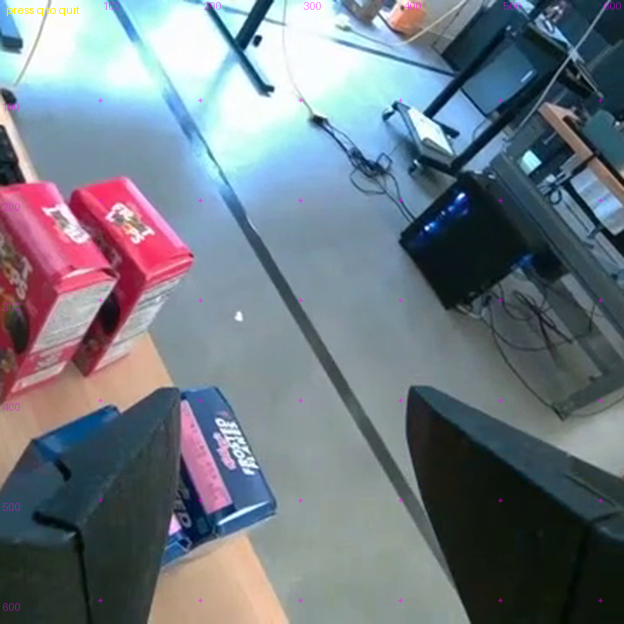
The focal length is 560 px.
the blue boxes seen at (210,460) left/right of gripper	left
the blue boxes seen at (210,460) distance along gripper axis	13 centimetres
